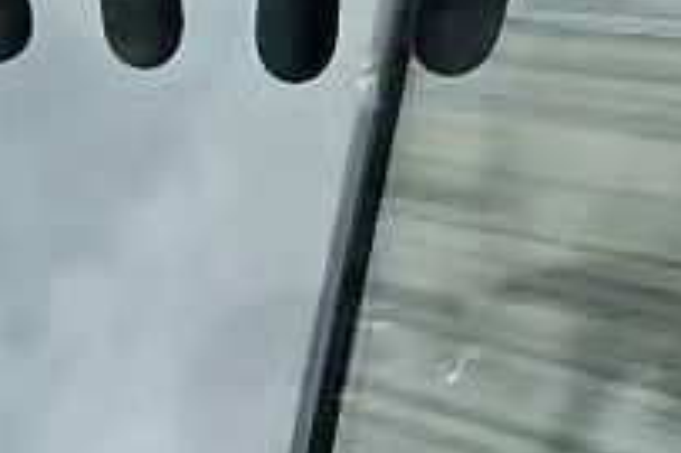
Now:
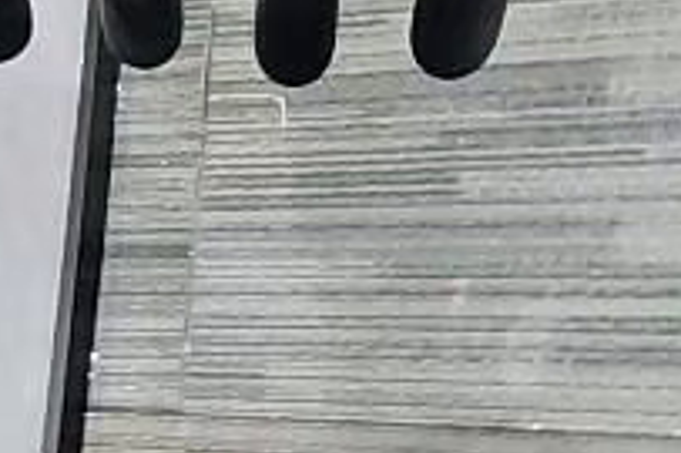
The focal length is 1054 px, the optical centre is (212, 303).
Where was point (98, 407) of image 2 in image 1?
hidden
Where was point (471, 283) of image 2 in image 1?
out of view
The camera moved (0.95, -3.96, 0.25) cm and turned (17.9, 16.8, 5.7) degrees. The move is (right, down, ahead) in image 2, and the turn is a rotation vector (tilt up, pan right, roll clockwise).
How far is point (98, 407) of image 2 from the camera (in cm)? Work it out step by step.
In image 1: hidden, so can't triangulate
Depth ≈ 71.0 cm
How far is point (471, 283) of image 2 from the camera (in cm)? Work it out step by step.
In image 1: out of view, so can't triangulate
Depth ≈ 65.4 cm
